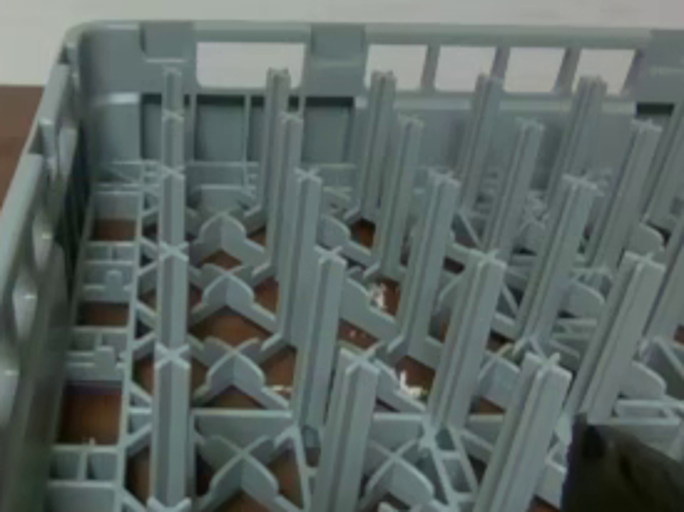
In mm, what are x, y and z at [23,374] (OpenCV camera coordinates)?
(-102, 39, 248)

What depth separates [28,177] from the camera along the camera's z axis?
275 mm

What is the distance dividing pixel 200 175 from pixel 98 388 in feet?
0.518

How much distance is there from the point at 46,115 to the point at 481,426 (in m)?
0.211

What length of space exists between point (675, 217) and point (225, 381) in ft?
0.890

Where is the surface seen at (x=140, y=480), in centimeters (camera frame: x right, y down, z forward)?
(-7.2, 8.1, 28.7)

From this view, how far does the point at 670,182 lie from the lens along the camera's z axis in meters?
0.467

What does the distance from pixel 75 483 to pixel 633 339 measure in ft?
0.677

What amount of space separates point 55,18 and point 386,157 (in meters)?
0.269

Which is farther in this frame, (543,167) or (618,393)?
(543,167)

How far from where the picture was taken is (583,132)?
1.458 feet

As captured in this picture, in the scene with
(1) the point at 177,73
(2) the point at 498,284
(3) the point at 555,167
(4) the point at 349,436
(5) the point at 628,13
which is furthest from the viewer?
(5) the point at 628,13

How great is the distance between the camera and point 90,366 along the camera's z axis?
32.7cm

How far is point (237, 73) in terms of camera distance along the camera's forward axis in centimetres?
47.5

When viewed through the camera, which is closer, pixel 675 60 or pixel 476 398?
pixel 476 398

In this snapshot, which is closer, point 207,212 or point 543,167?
point 207,212

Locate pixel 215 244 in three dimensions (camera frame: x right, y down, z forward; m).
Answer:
(-0.065, -0.006, 0.412)

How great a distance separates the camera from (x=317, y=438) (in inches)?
12.30

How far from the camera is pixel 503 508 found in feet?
0.910

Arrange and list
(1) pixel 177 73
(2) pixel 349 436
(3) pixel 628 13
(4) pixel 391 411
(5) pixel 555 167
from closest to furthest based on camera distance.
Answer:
(2) pixel 349 436
(4) pixel 391 411
(1) pixel 177 73
(5) pixel 555 167
(3) pixel 628 13

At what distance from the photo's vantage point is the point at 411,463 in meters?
0.309

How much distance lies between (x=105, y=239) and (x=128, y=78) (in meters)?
0.091

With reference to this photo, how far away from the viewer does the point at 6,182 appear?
45.1 cm
